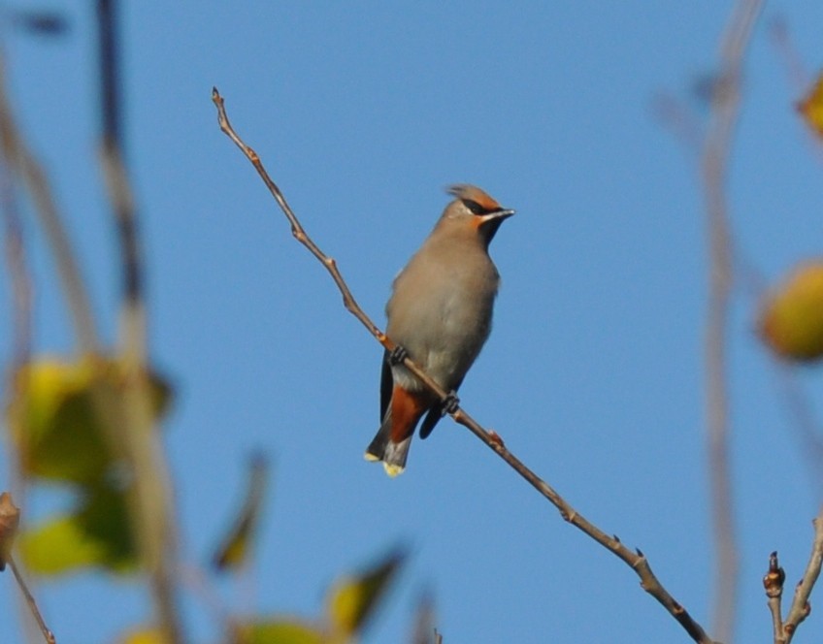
Measure the yellow leaf at <361, 595> to the green leaf at <68, 417>, straight line.
16.2 cm

Length of the straight line joining the spot at pixel <815, 356> and the spot at pixel <47, 458>?
53.2 cm

Quick one: the spot at pixel <815, 356> nearer the lens than the spot at pixel <82, 456>? Yes or no?
No

what is distance of the yellow leaf at <361, 595> to the camera
100.5 cm

